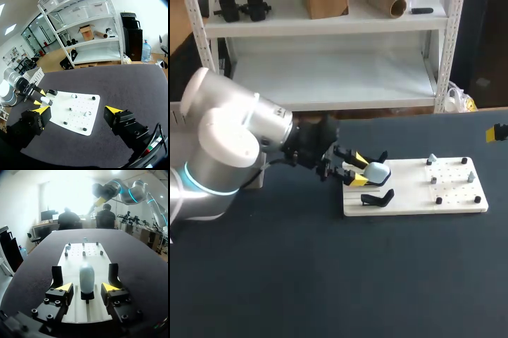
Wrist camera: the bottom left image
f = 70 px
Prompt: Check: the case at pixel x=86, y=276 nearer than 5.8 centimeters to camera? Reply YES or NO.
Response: NO

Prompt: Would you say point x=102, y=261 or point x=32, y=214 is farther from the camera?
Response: point x=32, y=214

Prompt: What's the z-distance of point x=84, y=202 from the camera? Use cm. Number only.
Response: 221.8

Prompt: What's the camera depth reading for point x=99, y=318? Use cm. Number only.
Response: 8.3

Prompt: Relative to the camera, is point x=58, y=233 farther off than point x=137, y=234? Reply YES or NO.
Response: NO

